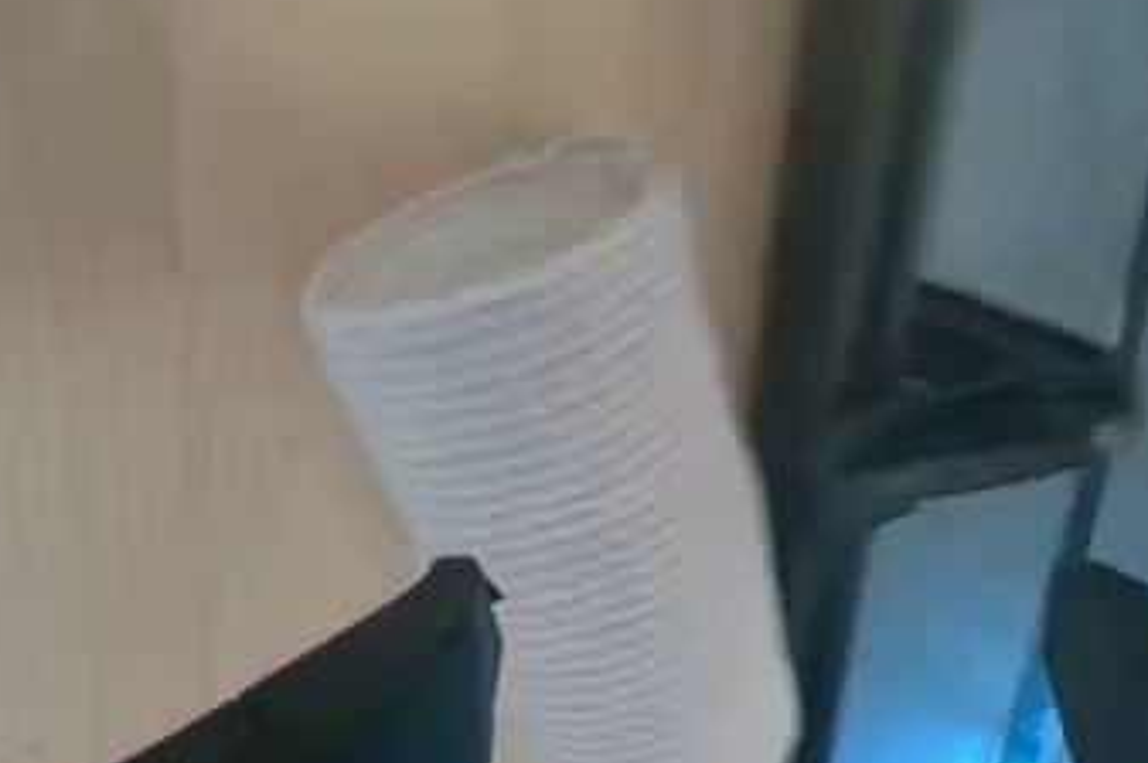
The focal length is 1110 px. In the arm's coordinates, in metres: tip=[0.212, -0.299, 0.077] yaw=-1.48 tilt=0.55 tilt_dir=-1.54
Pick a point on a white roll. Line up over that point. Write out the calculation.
White roll: at (659, 676)
Going straight down, the gripper lands at: (461, 409)
Offset right in the image ≈ 0.016 m
Offset up in the image ≈ -0.035 m
Image right, in the arm's axes = (cos(yaw), sin(yaw)) = (cos(-1.48), sin(-1.48)) = (0.091, -0.996)
Image up, in the arm's axes = (-sin(yaw), cos(yaw)) = (0.996, 0.091)
Move = offset right · image right + offset up · image up = 0.016 · (0.091, -0.996) + (-0.035) · (0.996, 0.091) = (-0.033, -0.019) m
New position = tip + move = (0.212, -0.299) + (-0.033, -0.019) = (0.179, -0.318) m
Length of the move = √((-0.033)² + (-0.019)²) = 0.038 m
Lined up already (within 0.02 m)? 0.038 ≥ 0.02, so no
